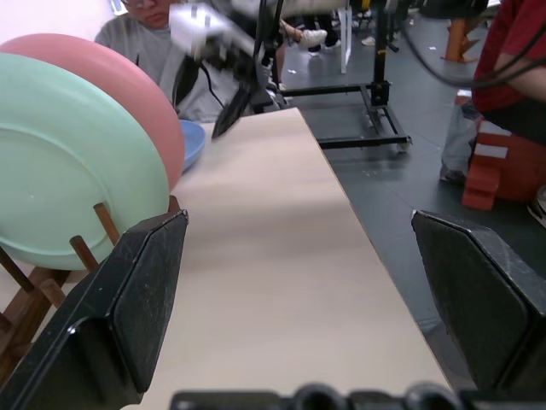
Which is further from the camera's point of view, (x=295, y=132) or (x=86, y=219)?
(x=295, y=132)

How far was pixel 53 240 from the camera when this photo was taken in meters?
0.286

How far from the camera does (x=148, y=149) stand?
0.853 feet

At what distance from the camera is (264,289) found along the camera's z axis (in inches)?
11.50

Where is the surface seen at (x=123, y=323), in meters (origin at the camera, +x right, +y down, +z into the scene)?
(-0.027, 0.021, 0.062)

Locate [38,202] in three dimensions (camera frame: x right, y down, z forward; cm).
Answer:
(-18.2, -0.3, 26.2)

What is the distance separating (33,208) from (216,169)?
9.58 inches

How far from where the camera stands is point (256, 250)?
33.1 cm

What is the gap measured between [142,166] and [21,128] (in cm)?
8.0

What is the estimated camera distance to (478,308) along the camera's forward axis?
71mm

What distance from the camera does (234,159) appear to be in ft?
1.615

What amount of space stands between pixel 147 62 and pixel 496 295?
1144mm

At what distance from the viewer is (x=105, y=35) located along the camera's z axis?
105.2 centimetres

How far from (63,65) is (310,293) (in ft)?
0.912

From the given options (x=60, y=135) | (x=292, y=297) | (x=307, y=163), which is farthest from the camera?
(x=307, y=163)

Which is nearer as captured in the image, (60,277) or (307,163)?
(60,277)

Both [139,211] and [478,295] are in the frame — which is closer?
[478,295]

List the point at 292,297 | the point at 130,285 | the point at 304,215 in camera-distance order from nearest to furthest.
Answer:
the point at 130,285, the point at 292,297, the point at 304,215

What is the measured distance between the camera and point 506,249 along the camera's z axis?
0.234ft

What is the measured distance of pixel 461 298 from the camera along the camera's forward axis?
0.253 feet

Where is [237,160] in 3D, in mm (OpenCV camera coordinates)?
(-50, -68, 491)

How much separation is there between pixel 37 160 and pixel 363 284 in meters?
0.268
